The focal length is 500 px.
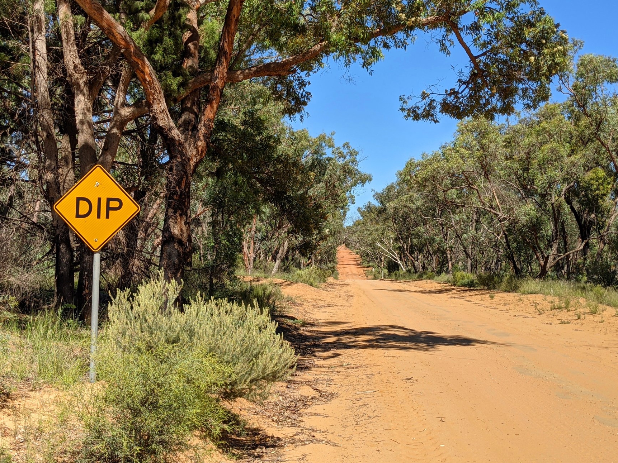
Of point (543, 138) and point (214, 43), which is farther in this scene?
point (543, 138)

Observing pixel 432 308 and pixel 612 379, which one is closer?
pixel 612 379

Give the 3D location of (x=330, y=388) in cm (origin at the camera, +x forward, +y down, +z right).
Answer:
(837, 264, 36)

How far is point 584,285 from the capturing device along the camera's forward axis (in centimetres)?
2138

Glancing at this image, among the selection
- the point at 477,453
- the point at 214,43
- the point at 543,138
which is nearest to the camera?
the point at 477,453

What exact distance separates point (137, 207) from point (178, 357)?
8.76 ft

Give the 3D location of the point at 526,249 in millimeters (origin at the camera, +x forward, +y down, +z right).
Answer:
(38807, 1381, 16918)

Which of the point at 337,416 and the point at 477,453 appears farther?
the point at 337,416

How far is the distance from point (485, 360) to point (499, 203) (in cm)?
2042

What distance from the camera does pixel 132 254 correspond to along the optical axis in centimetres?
1157

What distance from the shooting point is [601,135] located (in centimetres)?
2299

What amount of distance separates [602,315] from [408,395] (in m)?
11.8

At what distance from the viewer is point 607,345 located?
38.7 ft

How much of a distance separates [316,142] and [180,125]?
79.7ft

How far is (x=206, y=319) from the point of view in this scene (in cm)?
646

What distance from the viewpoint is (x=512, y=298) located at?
23.0 meters

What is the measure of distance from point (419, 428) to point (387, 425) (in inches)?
15.9

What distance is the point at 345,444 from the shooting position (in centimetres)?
566

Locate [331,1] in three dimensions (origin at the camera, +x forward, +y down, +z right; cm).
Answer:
(1022, -472, 47)

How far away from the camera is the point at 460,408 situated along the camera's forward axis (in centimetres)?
670

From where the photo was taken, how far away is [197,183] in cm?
1835

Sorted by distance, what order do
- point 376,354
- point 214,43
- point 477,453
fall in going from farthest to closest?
point 214,43 > point 376,354 > point 477,453

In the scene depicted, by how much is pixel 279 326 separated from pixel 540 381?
7.41m
